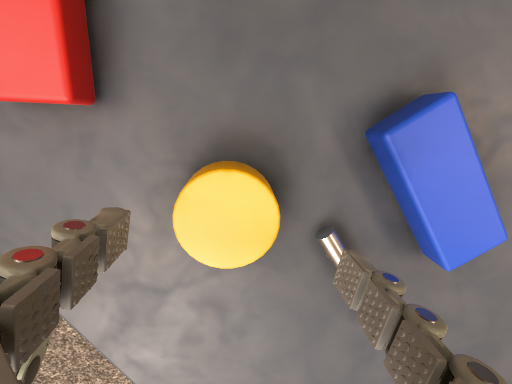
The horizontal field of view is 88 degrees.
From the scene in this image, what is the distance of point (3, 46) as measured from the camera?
135 millimetres

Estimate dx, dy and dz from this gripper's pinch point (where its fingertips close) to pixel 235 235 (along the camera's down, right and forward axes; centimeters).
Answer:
(-0.2, -0.4, 2.7)

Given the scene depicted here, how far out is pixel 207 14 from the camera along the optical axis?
16.4 centimetres

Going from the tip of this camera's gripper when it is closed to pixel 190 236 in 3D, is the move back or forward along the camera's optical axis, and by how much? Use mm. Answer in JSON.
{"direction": "forward", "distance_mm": 25}

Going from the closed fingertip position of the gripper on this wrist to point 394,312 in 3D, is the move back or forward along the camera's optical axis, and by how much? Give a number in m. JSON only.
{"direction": "back", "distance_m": 0.040}

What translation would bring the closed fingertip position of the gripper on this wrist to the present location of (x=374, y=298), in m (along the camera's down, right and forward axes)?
(0.016, 0.062, -0.030)

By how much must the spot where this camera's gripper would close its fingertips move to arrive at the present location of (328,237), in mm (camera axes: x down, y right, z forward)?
(3, 63, 48)

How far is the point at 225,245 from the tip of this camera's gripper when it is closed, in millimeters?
31

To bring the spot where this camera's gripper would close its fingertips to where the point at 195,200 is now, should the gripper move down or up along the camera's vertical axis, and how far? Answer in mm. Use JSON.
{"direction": "up", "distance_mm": 26}

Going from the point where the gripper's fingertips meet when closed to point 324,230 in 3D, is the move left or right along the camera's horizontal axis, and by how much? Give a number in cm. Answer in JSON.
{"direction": "right", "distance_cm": 6.2}

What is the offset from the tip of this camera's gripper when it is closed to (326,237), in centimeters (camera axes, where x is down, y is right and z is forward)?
(0.3, 6.1, 4.8)

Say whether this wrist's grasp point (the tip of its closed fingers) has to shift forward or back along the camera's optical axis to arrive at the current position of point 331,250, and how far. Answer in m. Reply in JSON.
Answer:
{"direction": "forward", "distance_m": 0.052}

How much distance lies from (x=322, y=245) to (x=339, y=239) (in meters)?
0.013

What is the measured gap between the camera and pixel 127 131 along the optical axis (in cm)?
17.9

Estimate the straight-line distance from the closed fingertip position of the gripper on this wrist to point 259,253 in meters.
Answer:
0.036

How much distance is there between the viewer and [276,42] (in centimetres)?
17.1

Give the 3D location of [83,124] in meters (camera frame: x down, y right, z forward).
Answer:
(-0.045, -0.115, 0.176)

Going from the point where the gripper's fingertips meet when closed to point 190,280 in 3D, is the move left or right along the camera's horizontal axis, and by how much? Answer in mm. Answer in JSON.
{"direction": "left", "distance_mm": 43}

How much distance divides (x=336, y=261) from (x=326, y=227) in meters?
0.027
